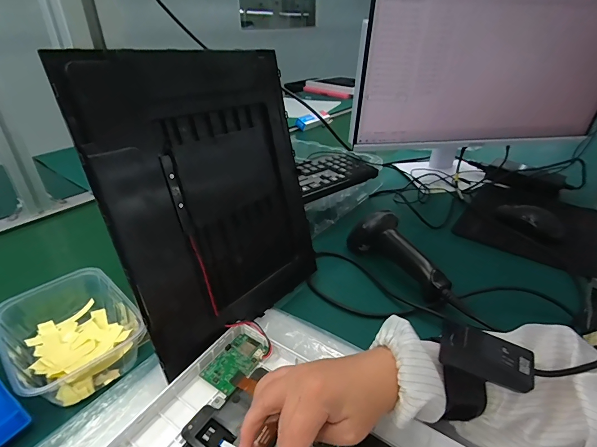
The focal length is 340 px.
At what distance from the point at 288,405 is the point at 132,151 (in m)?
0.231

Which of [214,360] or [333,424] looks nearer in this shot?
[333,424]

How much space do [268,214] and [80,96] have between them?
223mm

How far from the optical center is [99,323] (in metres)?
0.398

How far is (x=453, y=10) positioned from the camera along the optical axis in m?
0.578

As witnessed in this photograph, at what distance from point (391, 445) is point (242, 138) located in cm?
32.2

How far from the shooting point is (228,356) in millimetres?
355

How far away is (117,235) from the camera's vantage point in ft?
0.899

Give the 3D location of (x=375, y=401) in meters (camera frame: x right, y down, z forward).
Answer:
(0.057, 0.131, 0.251)

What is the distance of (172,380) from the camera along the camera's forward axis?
32.5 centimetres

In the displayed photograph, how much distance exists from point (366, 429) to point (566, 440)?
0.149 m

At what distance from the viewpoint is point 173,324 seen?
0.315 meters

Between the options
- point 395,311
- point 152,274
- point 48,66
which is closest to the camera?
point 48,66

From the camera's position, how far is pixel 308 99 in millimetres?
1586

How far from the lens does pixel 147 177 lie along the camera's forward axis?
28.8cm

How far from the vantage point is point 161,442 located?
0.935 feet

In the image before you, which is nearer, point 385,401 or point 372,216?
point 385,401

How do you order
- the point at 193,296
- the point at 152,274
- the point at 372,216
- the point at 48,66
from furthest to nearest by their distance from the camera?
the point at 372,216, the point at 193,296, the point at 152,274, the point at 48,66

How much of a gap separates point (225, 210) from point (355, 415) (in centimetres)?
22.5

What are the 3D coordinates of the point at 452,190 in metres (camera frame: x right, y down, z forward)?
(0.330, -0.072, 0.733)

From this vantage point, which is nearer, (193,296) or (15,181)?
(193,296)

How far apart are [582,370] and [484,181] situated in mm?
581

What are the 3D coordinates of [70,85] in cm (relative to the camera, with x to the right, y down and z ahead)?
(-16.2, -9.8, 24.2)
